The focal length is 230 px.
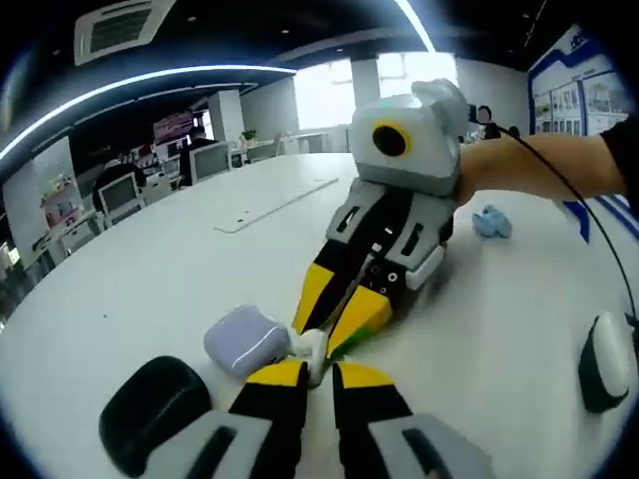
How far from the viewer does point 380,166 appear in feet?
0.471

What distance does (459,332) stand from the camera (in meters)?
0.123

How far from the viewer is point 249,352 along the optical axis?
0.109 metres

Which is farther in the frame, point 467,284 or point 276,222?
point 276,222

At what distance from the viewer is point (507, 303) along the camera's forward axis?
0.133 m

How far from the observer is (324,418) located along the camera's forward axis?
8.8 centimetres

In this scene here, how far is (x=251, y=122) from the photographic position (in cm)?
582.9

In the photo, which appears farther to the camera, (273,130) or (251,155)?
(273,130)

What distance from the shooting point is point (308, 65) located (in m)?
4.222

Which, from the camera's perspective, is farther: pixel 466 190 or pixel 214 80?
pixel 214 80

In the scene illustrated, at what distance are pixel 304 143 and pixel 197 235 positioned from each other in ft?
14.023

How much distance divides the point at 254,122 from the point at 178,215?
654.1 cm

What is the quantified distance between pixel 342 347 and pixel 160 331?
155 mm

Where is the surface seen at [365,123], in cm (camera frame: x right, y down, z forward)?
(2.9, -7.4, 12.7)

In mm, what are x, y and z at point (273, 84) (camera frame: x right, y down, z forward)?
(-1231, -4272, 4981)

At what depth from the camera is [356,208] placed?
0.545 ft

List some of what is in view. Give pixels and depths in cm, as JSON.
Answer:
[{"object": "earbud", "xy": [309, 344], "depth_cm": 12.2}]

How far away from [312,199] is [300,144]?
13.631 feet
